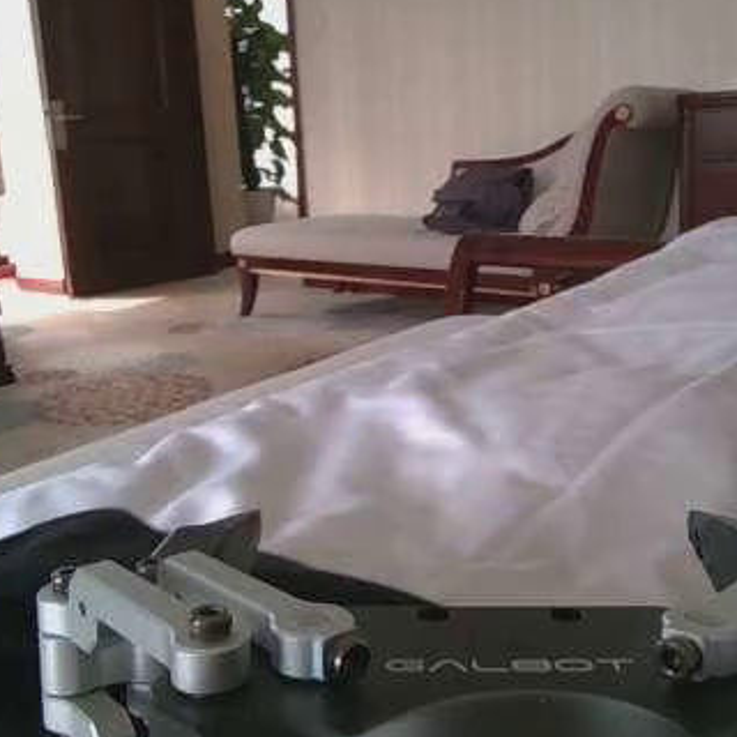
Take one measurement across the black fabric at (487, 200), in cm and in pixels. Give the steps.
Actual size: about 36.3 cm
Edge pixels: (436, 200), (528, 200)
Size in pixels = 528 - 436 = 92 px
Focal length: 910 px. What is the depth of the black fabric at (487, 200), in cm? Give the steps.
Distance from the camera = focal length * actual size / size in pixels = 910 * 36.3 / 92 = 359.1 cm
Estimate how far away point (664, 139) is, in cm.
316.0
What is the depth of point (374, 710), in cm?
11.6
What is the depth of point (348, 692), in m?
0.120
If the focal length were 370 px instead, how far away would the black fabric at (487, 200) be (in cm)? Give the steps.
Distance from the camera = focal length * actual size / size in pixels = 370 * 36.3 / 92 = 146.0 cm
